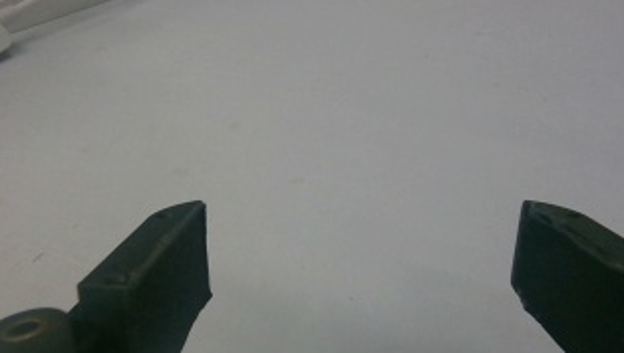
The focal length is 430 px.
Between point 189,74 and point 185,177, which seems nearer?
point 185,177

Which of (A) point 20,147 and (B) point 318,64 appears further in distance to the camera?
(B) point 318,64

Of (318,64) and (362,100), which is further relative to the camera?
(318,64)

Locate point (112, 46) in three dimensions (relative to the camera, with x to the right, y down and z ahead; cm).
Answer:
(-14.7, -9.6, 32.6)

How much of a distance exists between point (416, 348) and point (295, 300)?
0.046 meters

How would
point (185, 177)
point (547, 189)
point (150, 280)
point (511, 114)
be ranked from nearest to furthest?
point (150, 280) → point (547, 189) → point (185, 177) → point (511, 114)

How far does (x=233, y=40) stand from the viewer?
0.320m

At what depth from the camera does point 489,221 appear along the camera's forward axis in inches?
7.06

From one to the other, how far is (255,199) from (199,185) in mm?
30

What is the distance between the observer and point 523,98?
0.803 feet

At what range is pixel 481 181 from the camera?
197mm

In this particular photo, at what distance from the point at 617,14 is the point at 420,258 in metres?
0.279

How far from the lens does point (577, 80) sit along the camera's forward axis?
255 mm

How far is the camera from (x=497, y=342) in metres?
0.140

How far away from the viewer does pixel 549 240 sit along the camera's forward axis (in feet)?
0.269

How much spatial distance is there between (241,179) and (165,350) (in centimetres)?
13.7

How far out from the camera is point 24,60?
0.318m

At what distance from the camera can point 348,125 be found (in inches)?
9.22

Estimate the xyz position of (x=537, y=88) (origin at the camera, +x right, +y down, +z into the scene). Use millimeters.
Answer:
(132, -52, 252)

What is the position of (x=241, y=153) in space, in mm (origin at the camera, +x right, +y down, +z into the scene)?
(-36, -11, 222)

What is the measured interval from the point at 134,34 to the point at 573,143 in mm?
309

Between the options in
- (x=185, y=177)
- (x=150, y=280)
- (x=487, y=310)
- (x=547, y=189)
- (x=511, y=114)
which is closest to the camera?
(x=150, y=280)

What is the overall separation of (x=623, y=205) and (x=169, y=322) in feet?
0.629
